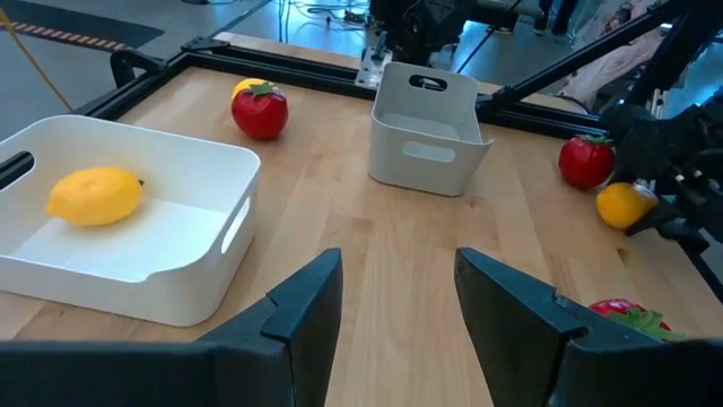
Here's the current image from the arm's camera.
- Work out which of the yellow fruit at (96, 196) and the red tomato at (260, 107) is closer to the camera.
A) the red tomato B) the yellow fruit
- B
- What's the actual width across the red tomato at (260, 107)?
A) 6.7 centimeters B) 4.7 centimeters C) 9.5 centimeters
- A
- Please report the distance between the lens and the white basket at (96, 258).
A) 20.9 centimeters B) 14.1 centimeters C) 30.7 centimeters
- C
